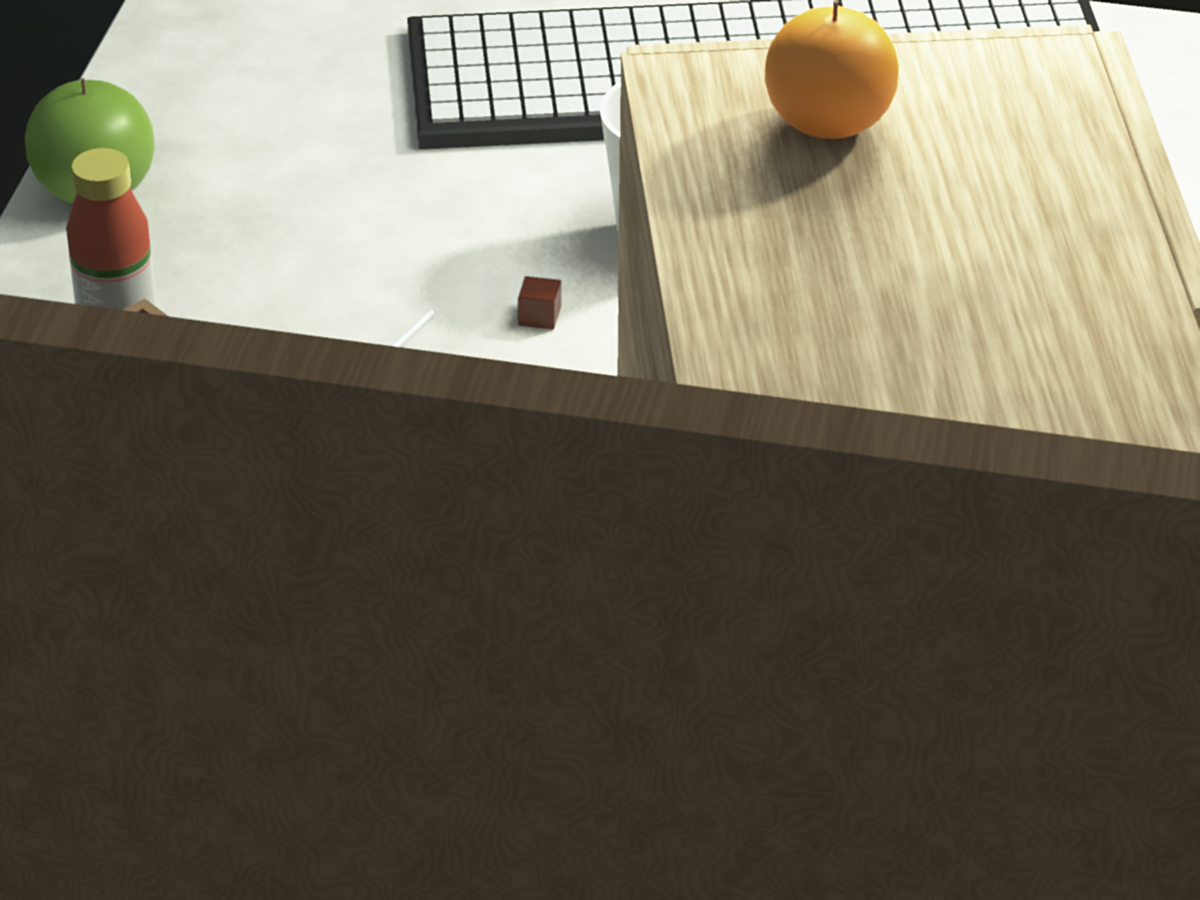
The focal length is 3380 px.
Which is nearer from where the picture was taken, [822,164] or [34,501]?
[34,501]

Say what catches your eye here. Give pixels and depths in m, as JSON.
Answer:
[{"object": "bottle", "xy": [108, 234], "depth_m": 1.810}]

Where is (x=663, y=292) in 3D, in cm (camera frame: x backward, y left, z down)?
(-149.0, -2.8, -6.9)

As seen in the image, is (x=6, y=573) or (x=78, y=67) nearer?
(x=6, y=573)

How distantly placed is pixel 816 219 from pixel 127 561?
0.586 metres

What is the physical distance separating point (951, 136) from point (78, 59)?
2.215m

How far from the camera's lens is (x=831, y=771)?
39.84 inches

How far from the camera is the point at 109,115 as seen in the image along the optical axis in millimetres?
1959

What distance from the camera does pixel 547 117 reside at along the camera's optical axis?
6.721 feet

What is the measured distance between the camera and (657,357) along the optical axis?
152.6cm

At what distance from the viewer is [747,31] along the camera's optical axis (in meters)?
2.116

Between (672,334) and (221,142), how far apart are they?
654 mm

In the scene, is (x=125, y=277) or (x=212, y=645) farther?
(x=125, y=277)

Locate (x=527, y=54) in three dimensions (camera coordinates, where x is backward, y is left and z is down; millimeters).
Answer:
(-2095, 45, -245)

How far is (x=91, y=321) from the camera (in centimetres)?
97.4

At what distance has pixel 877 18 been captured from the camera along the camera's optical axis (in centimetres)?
212.8

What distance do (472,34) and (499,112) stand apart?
0.087 metres

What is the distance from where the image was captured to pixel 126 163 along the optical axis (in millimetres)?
1804
